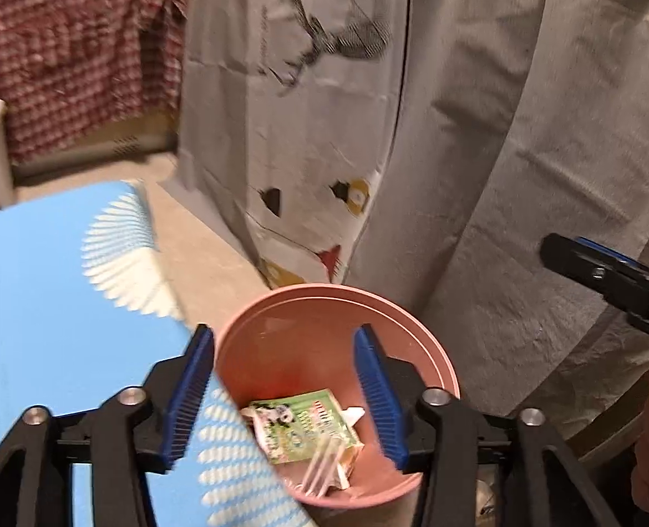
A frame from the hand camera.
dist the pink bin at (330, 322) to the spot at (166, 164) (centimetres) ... 100.0
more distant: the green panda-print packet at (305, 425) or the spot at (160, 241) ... spot at (160, 241)
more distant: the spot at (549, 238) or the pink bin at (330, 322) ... pink bin at (330, 322)
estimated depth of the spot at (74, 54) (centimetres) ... 68.0
